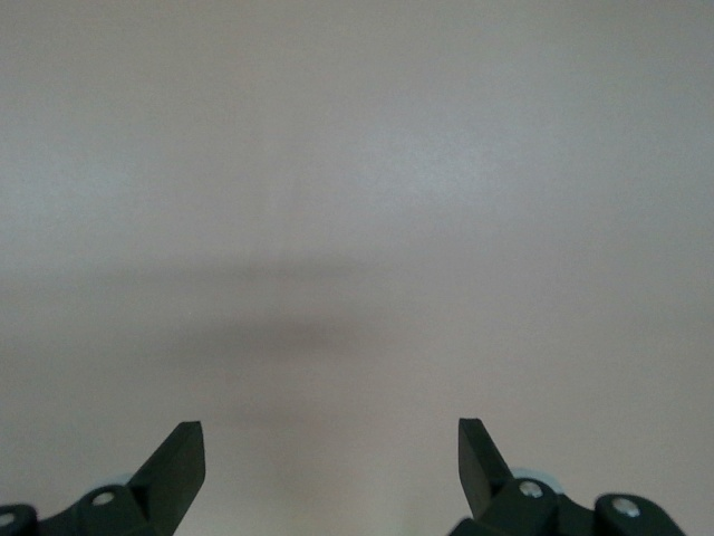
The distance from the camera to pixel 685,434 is 61 centimetres.
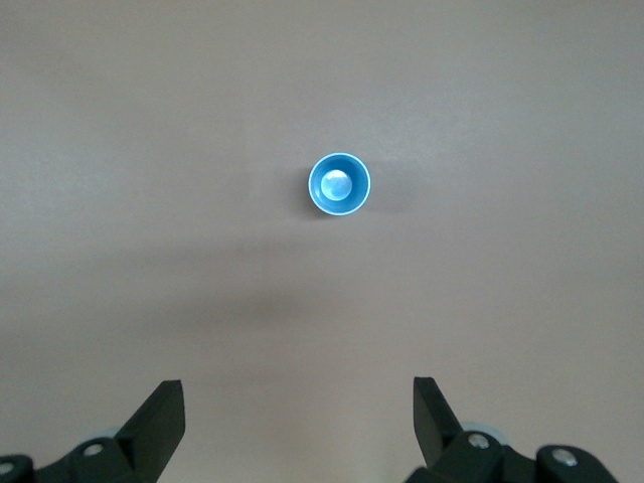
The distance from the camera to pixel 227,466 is 67 centimetres.
